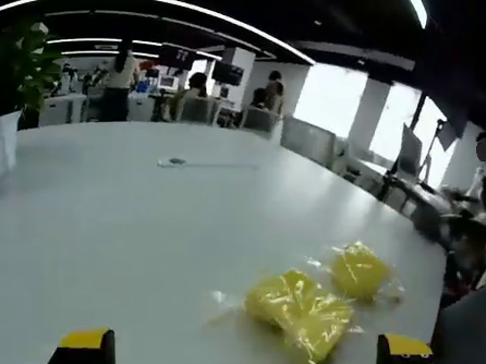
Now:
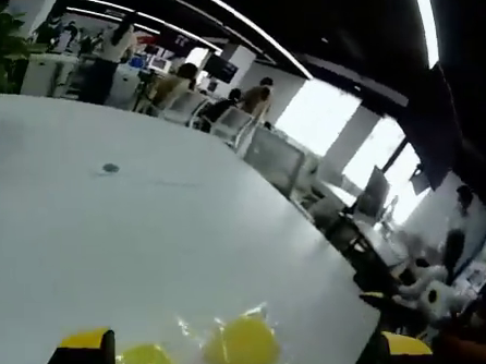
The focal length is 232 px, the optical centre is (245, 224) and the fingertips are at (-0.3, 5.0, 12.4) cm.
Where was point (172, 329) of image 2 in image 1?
[300, 262]
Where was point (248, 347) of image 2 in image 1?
[368, 268]
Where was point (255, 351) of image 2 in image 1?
[373, 272]
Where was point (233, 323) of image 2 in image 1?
[350, 250]
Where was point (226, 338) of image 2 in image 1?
[348, 262]
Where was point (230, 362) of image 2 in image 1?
[358, 282]
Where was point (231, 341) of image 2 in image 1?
[353, 264]
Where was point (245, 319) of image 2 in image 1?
[358, 247]
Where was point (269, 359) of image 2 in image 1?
[385, 278]
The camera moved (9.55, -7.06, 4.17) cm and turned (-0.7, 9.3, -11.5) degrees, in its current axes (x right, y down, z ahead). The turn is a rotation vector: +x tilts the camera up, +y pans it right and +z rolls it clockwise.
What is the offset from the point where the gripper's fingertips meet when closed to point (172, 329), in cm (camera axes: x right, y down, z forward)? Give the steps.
Match in image 1: (300, 262)
Lens distortion: too large to triangulate
Estimated depth: about 25.1 cm
Right of the camera: about -8.9 cm
Down from the camera: about 12.8 cm
From the fingertips = (right, down, depth) - fingertips = (-8.9, 12.8, 25.1) - (-0.3, 5.0, 12.4) = (-8.6, 7.8, 12.7) cm
Would closing now pinch that exact spot? no
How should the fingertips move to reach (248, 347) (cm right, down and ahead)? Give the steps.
Match in image 1: (368, 268)
Lens distortion: too large to triangulate
Estimated depth: about 24.6 cm
Right of the camera: about 0.4 cm
Down from the camera: about 14.5 cm
From the fingertips = (right, down, depth) - fingertips = (0.4, 14.5, 24.6) - (-0.3, 5.0, 12.4) = (0.7, 9.5, 12.2) cm
Would closing now pinch that exact spot? no
